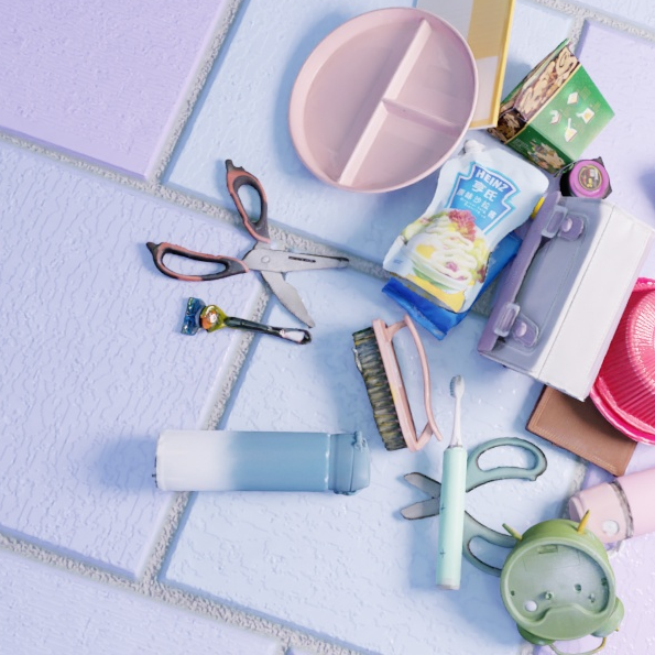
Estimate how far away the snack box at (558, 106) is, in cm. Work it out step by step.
Opposite edges: (578, 59), (499, 140)
Real size parallel to the image plane ~ 13.1 cm
Apparent size = sqrt((578 - 499)**2 + (140 - 59)**2) = 113 px
Focal length ~ 1010 px
Depth = focal length * real size / apparent size = 1010 * 13.1 / 113 = 117.1 cm
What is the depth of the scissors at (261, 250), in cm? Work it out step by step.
Opposite edges: (225, 161), (344, 267)
Real size parallel to the image plane ~ 17.9 cm
Apparent size = sqrt((344 - 225)**2 + (267 - 161)**2) = 159 px
Depth = focal length * real size / apparent size = 1010 * 17.9 / 159 = 113.7 cm
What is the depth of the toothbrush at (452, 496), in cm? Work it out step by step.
Opposite edges: (459, 376), (447, 589)
Real size parallel to the image plane ~ 22.6 cm
Apparent size = sqrt((459 - 447)**2 + (589 - 376)**2) = 213 px
Depth = focal length * real size / apparent size = 1010 * 22.6 / 213 = 107.2 cm
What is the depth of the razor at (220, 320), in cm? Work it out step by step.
Opposite edges: (181, 324), (311, 335)
Real size parallel to the image plane ~ 14.3 cm
Apparent size = sqrt((311 - 181)**2 + (335 - 324)**2) = 130 px
Depth = focal length * real size / apparent size = 1010 * 14.3 / 130 = 111.1 cm
